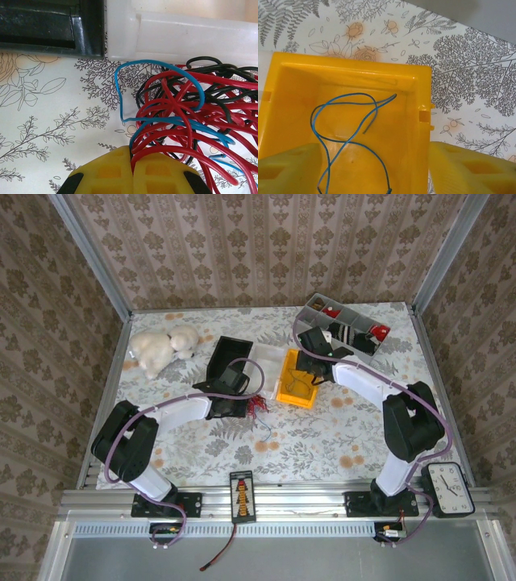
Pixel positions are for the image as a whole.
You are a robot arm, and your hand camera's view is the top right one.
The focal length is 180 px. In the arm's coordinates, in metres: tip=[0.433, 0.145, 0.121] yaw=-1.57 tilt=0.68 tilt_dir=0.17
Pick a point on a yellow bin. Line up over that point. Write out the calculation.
Yellow bin: at (422, 90)
Spot straight below the gripper: (386, 137)
Error right in the image ~ 0.030 m
Error up in the image ~ 0.035 m
Image right, in the arm's axes = (cos(yaw), sin(yaw)) = (cos(-1.57), sin(-1.57)) = (0.001, -1.000)
Image up, in the arm's axes = (-sin(yaw), cos(yaw)) = (1.000, 0.001)
Move = error right * image right + error up * image up = 0.030 * (0.001, -1.000) + 0.035 * (1.000, 0.001) = (0.035, -0.030) m
Target = tip + move = (0.433, 0.145) + (0.035, -0.030) = (0.468, 0.115) m
Length of the move = sqrt(0.035**2 + (-0.030)**2) = 0.046 m
Lined up already (within 0.02 m)? 0.046 >= 0.02, so no
